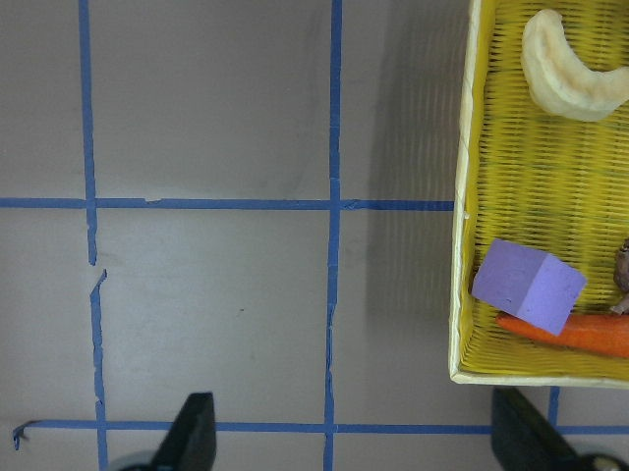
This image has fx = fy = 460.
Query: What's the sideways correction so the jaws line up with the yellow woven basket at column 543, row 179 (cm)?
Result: 20.6 cm to the right
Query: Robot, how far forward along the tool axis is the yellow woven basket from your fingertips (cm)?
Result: 29.5 cm
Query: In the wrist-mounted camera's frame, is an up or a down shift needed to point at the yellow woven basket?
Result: up
